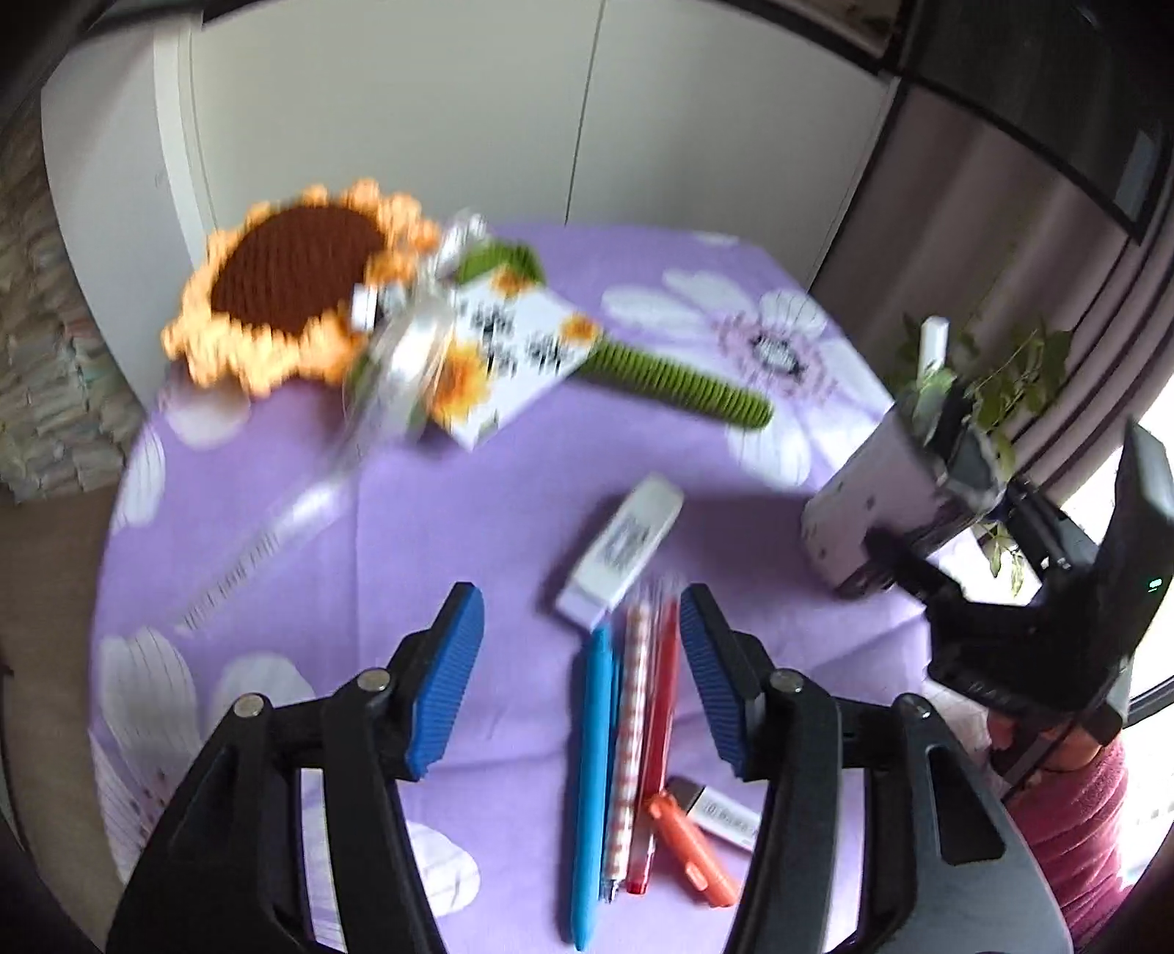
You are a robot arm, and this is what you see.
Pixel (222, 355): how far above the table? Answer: Its height is 1.7 inches.
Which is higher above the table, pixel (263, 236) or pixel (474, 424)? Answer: It's pixel (263, 236).
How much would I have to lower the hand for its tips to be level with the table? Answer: The tips are 2.3 inches up.
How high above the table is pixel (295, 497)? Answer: Its height is 0.0 inches.
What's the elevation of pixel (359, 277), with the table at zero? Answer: Its height is 1.9 inches.
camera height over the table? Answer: The camera is at 7.3 inches.
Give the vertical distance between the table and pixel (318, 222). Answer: Its height is 3.1 inches.
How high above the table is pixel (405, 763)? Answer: Its height is 4.3 inches.
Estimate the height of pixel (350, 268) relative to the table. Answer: Its height is 2.1 inches.
